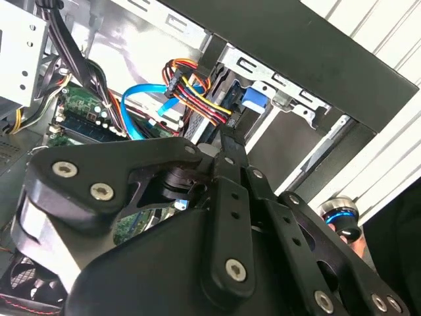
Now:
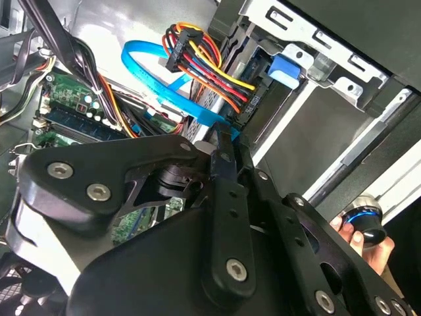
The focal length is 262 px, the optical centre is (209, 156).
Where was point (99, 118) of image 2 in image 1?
[106, 126]
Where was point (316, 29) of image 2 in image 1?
[274, 72]
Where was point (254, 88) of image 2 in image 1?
[230, 113]
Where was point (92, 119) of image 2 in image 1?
[100, 126]
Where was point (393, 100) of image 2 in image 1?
[336, 123]
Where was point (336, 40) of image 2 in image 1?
[289, 80]
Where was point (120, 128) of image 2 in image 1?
[125, 135]
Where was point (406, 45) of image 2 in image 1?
[339, 86]
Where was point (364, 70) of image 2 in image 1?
[312, 101]
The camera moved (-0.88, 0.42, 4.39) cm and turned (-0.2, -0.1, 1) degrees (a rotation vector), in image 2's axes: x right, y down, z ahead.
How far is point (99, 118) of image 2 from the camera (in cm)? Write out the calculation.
Same point in image 1: (106, 126)
Lens distortion: small
With the camera's turn undone = (106, 126) rotated by (0.2, 0.1, -1) degrees = (106, 127)
Shift in y = 127 - 118 = 9 px, too small to triangulate
Estimated depth ≈ 29.1 cm
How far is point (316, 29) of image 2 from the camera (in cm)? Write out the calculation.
Same point in image 1: (274, 72)
Lens distortion: small
With the camera's turn undone = (274, 72) rotated by (0.2, 0.1, -1) degrees = (273, 70)
Shift in x = 273 - 316 = -43 px
Pixels from centre = 273 - 209 = 64 px
Depth = (focal length * move right - pixels from centre * move ahead) / shift = (262 * (-0.88) - 64 * 4.39) / (-43) = (-230.56 - 280.96) / (-43) = -511.52 / (-43) = 11.9 cm
